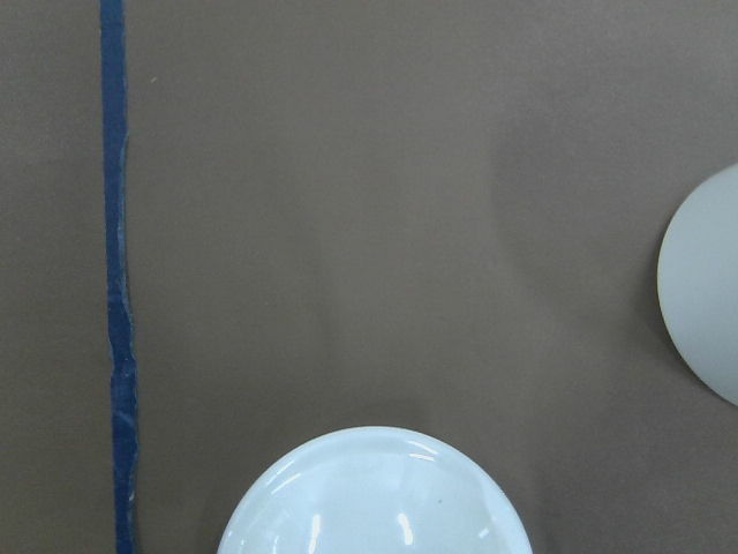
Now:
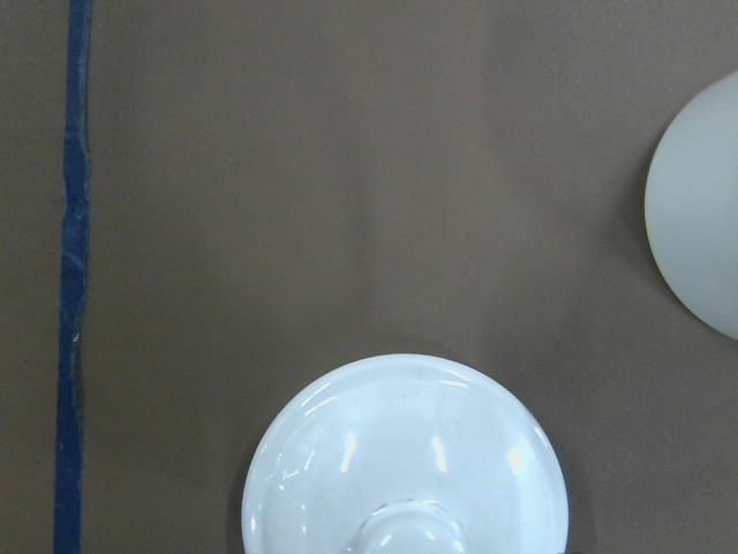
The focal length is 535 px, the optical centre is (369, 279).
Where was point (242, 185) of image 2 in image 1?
[281, 325]
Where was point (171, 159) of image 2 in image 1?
[211, 310]
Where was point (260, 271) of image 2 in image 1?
[305, 407]
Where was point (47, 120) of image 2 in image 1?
[90, 286]
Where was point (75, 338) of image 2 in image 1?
[131, 497]
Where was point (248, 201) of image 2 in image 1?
[287, 340]
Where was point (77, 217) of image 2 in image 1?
[125, 376]
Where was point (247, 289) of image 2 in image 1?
[295, 425]
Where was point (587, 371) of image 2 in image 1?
[633, 466]
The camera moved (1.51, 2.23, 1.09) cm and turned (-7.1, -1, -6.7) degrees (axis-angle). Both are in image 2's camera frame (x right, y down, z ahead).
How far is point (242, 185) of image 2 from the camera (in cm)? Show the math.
In image 1: (281, 325)
Lens distortion: small
Without the rotation = (281, 325) rotated by (7.1, 1, 6.7) degrees = (290, 249)
Shift in y = 249 - 185 = 64 px
Pixels from centre = 249 - 279 = -30 px
Depth = (focal length · move down - pixels from centre · move ahead) / shift = (535 · 2.23 - (-30) · 1.09) / 64 = (1193.05 - (-32.7)) / 64 = 1225.75 / 64 = 19.2 cm
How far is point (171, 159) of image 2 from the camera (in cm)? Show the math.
In image 1: (211, 310)
Lens distortion: small
Without the rotation = (211, 310) rotated by (7.1, 1, 6.7) degrees = (222, 226)
Shift in y = 226 - 159 = 67 px
Pixels from centre = 226 - 279 = -53 px
Depth = (focal length · move down - pixels from centre · move ahead) / shift = (535 · 2.23 - (-53) · 1.09) / 67 = (1193.05 - (-57.77)) / 67 = 1250.82 / 67 = 18.7 cm
